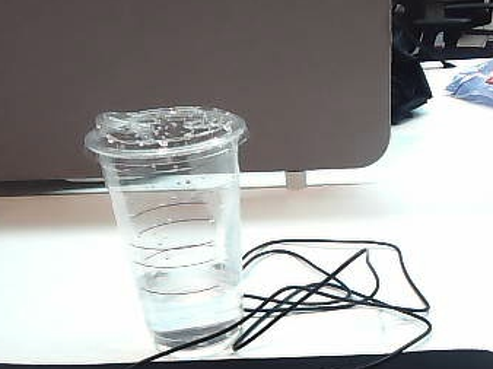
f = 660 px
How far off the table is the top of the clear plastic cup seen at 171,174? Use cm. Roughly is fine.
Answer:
15 cm
